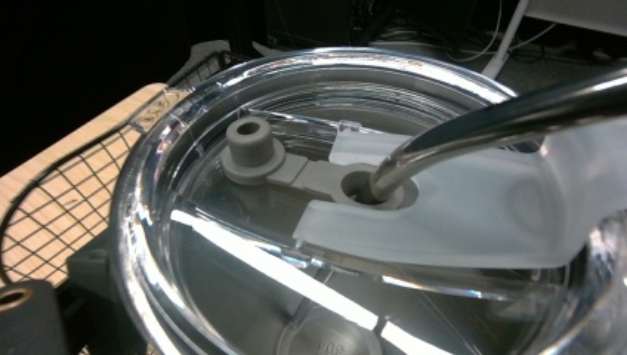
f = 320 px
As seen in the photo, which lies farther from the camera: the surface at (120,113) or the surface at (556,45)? the surface at (556,45)
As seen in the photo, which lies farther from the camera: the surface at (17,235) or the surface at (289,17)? the surface at (289,17)
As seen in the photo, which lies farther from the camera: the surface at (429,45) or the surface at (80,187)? the surface at (429,45)
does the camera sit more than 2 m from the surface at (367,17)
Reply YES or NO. NO
